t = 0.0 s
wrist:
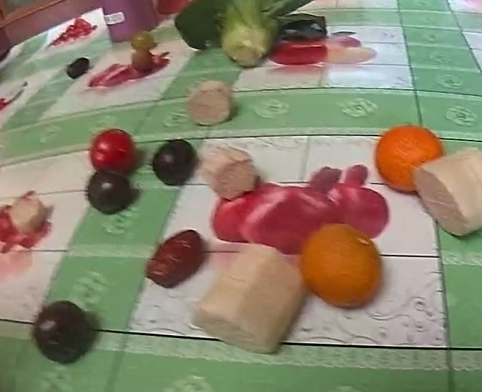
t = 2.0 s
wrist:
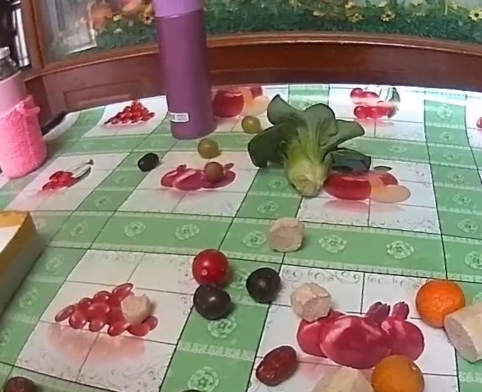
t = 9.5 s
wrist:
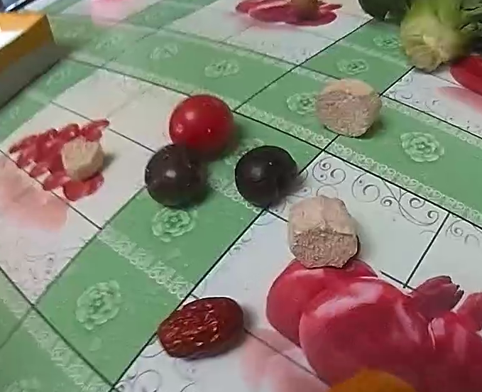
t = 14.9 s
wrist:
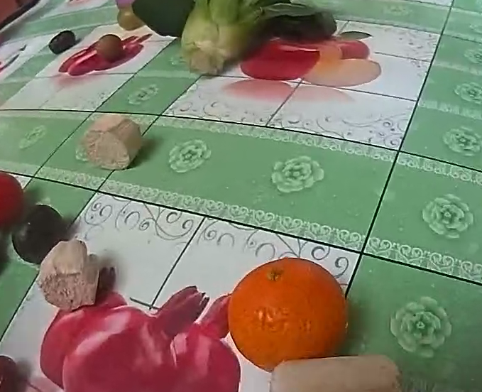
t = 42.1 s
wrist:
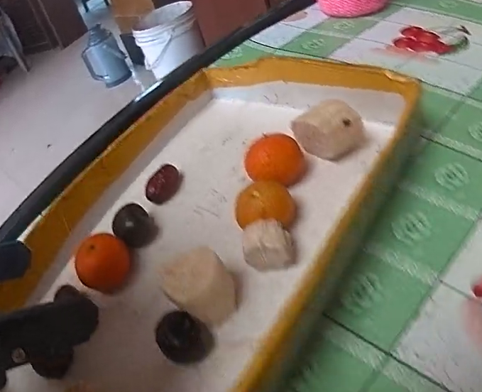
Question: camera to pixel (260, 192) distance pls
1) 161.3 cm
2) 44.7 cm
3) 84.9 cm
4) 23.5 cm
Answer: 4)

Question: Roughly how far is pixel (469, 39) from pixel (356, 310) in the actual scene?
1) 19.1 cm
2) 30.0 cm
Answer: 2)

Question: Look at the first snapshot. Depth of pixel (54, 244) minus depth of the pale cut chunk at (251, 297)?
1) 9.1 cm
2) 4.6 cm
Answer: 1)

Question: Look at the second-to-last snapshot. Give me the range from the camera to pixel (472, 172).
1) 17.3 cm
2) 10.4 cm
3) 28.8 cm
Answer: 1)

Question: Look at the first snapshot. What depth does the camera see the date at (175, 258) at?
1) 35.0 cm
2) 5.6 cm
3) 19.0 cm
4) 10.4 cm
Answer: 3)

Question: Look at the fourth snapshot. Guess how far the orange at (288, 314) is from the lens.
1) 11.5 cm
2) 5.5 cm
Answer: 1)

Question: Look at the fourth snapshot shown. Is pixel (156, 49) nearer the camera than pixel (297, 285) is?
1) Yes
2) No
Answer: 2)

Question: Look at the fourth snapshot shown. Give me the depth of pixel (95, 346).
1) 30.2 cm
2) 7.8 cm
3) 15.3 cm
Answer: 3)

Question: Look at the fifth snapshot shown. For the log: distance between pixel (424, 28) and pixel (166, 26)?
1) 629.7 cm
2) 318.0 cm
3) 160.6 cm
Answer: 3)

